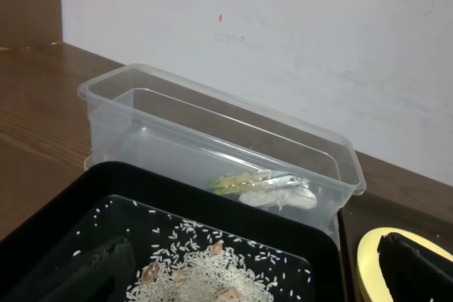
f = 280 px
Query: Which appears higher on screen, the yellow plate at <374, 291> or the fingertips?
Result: In the picture, the fingertips appear higher than the yellow plate at <374, 291>.
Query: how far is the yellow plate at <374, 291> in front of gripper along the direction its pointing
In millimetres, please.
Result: 131 millimetres or so.
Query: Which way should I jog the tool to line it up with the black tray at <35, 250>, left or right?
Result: Left, I think.
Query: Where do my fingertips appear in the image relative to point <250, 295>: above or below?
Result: In the image, the fingertips are above point <250, 295>.
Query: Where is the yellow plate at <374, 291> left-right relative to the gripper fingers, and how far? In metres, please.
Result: About 0.133 metres to the right.
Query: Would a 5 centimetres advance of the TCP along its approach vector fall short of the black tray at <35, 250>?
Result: yes
